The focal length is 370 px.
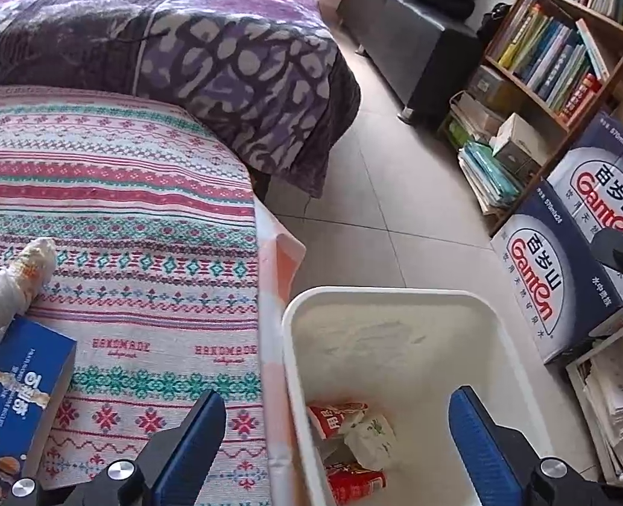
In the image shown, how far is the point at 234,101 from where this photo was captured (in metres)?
0.48

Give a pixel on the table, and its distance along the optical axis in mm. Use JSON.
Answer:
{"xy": [152, 239], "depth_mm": 271}

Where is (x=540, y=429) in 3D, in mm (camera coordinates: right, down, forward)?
(205, 153, 259)

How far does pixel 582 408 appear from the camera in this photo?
0.58 metres

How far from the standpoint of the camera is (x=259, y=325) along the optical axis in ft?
0.83

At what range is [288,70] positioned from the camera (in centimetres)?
46.9

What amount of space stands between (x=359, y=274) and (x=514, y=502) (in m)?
0.63

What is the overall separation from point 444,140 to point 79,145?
3.895 feet

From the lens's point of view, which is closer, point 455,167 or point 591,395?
point 591,395

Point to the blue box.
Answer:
[21, 396]

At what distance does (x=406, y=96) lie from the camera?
118.0 cm

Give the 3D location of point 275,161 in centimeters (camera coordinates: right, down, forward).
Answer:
(-5.2, -13.1, 52.1)

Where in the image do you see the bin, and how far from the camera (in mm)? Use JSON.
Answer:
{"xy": [394, 306], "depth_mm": 320}

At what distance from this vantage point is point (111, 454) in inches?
6.64

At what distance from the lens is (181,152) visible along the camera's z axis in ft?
1.22

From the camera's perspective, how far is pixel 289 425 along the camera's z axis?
0.716 feet

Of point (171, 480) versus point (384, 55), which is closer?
point (171, 480)

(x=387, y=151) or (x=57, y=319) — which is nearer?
(x=57, y=319)

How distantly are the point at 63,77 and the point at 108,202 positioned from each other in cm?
30.6

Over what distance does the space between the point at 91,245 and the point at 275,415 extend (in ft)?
0.62
